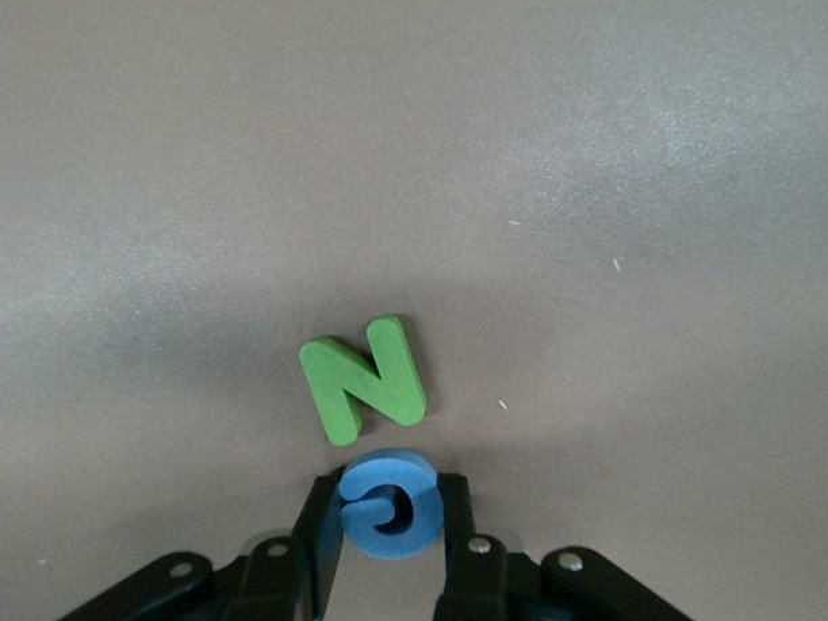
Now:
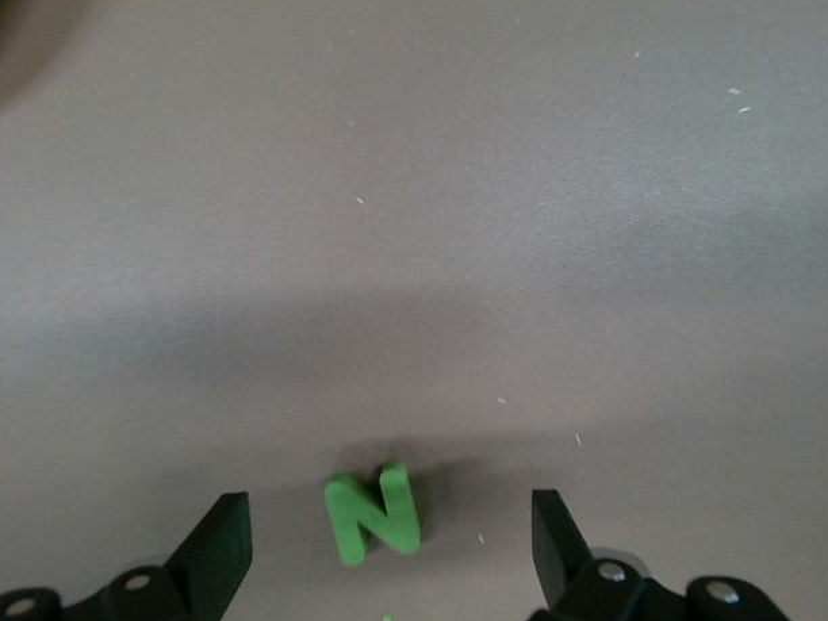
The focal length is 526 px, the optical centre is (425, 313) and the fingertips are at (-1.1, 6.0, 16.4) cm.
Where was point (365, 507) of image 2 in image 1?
[352, 369]
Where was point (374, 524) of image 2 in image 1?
[364, 390]
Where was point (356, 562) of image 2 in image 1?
[348, 441]
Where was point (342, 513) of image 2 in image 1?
[324, 379]
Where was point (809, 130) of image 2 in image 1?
out of view
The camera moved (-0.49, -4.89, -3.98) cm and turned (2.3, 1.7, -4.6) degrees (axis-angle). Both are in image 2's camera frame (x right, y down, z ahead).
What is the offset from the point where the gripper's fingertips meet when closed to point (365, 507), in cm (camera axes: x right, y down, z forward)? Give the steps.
Same point in image 1: (352, 369)
Lens distortion: small
With the camera's turn undone = (352, 369) rotated by (-2.3, -1.7, 4.6) degrees = (330, 384)
Disparity in y = 384 − 507 = -123 px
Pixels from centre = 384 − 313 = 71 px
Depth = (focal length × move down − pixels from centre × move ahead) / disparity = (526 × (-4.89) − 71 × (-3.98)) / (-123) = (-2572.14 − (-282.58)) / (-123) = -2289.56 / (-123) = 18.6 cm
Right of the camera = (x − centre x) × depth / focal length = (365 − 425) × 18.6 / 526 = -2.1 cm
Down from the camera = (y − centre y) × depth / focal length = (507 − 313) × 18.6 / 526 = 6.9 cm
From the fingertips = (right, down, depth) − fingertips = (-2.1, 6.9, 18.6) − (-1.1, 6.0, 16.4) = (-1.0, 0.9, 2.2) cm
Between the fingers? no
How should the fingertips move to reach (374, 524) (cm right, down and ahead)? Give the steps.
Same point in image 1: (364, 390)
Lens distortion: small
With the camera's turn undone = (364, 390) rotated by (-2.3, -1.7, 4.6) degrees = (341, 406)
Disparity in y = 406 − 524 = -118 px
Pixels from centre = 406 − 313 = 93 px
Depth = (focal length × move down − pixels from centre × move ahead) / disparity = (526 × (-4.89) − 93 × (-3.98)) / (-118) = (-2572.14 − (-370.14)) / (-118) = -2202 / (-118) = 18.7 cm
Right of the camera = (x − centre x) × depth / focal length = (374 − 425) × 18.7 / 526 = -1.8 cm
Down from the camera = (y − centre y) × depth / focal length = (524 − 313) × 18.7 / 526 = 7.5 cm
From the fingertips = (right, down, depth) − fingertips = (-1.8, 7.5, 18.7) − (-1.1, 6.0, 16.4) = (-0.7, 1.5, 2.3) cm
Between the fingers? no
